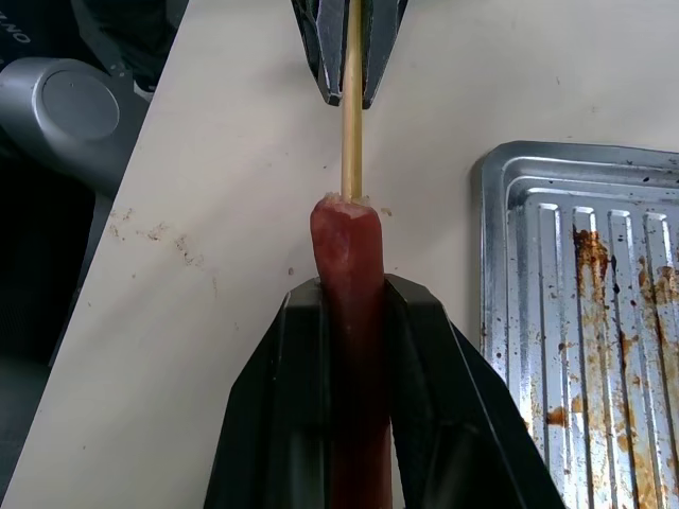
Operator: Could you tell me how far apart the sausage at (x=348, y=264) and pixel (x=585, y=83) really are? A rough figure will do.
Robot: Around 161 mm.
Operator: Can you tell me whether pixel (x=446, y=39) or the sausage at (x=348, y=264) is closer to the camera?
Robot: The sausage at (x=348, y=264).
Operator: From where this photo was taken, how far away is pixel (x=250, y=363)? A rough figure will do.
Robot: Around 71 mm.
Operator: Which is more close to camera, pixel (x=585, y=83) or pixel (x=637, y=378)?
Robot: Pixel (x=637, y=378).
